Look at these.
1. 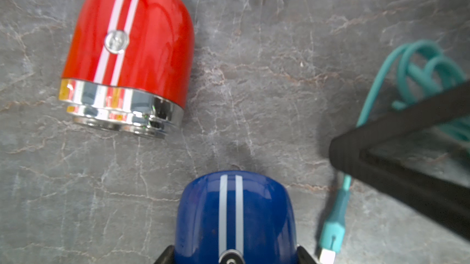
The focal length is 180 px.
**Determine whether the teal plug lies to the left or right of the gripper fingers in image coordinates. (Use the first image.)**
right

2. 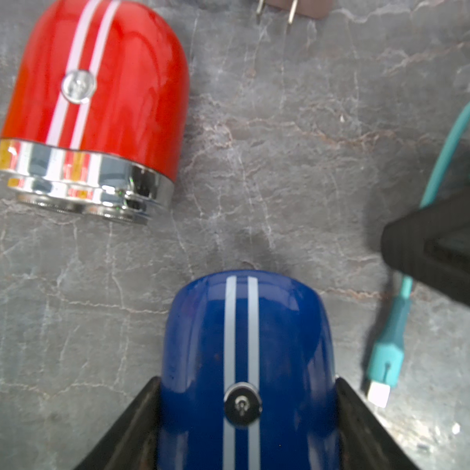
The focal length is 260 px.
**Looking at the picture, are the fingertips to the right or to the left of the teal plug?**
left

